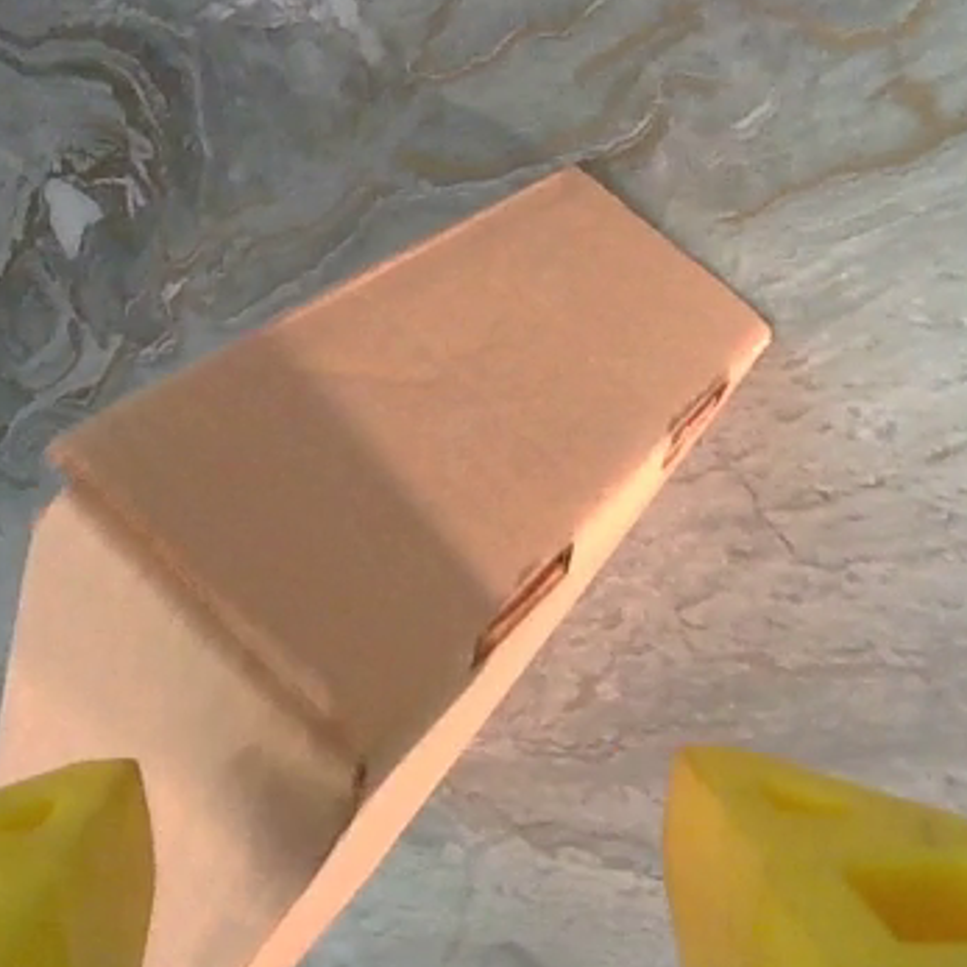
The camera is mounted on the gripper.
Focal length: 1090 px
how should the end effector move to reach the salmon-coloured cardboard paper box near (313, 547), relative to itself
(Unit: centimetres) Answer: Left 0.9 centimetres, up 1.7 centimetres, forward 1.5 centimetres.
